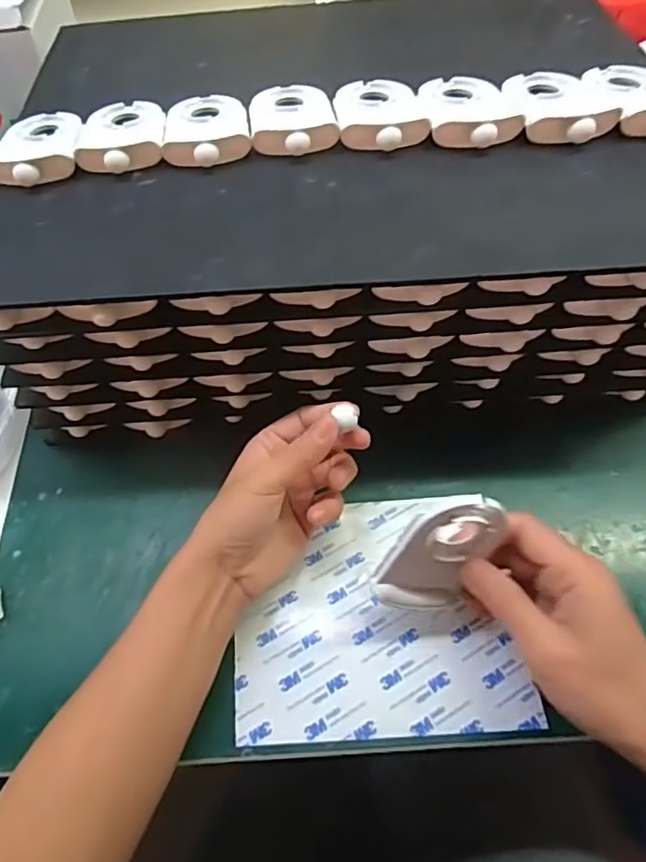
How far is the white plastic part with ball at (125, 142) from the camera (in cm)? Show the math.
Edge pixels: (77, 141), (163, 141)
True size ~ 5.9 cm
Size in the image = 163 - 77 = 86 px
Focal length ~ 560 px
Distance from the camera = focal length * true size / size in the image = 560 * 5.9 / 86 = 38.4 cm
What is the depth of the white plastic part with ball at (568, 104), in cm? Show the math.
Edge pixels: (516, 105), (620, 106)
True size ~ 7.0 cm
Size in the image = sqrt((620 - 516)**2 + (106 - 105)**2) = 104 px
Distance from the camera = focal length * true size / size in the image = 560 * 7.0 / 104 = 37.7 cm
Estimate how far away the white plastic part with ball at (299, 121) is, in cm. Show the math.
Edge pixels: (249, 121), (337, 122)
True size ~ 6.1 cm
Size in the image = sqrt((337 - 249)**2 + (122 - 121)**2) = 88 px
Distance from the camera = focal length * true size / size in the image = 560 * 6.1 / 88 = 38.8 cm
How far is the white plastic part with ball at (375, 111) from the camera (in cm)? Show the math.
Edge pixels: (335, 115), (427, 115)
True size ~ 6.4 cm
Size in the image = 427 - 335 = 92 px
Distance from the camera = focal length * true size / size in the image = 560 * 6.4 / 92 = 39.0 cm
